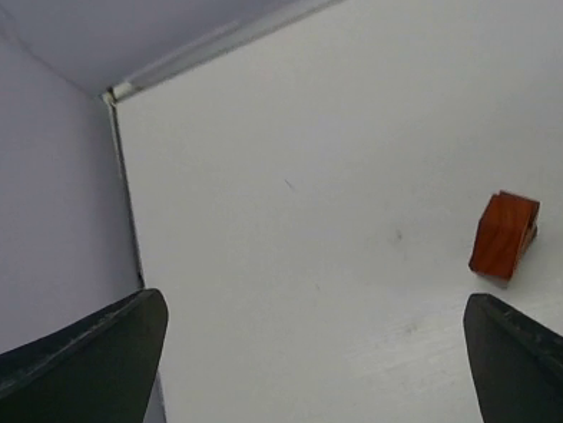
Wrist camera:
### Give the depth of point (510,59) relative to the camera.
541 mm.

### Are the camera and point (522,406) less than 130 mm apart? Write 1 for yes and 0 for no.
1

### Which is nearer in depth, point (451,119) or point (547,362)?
Point (547,362).

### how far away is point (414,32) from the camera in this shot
593 mm.

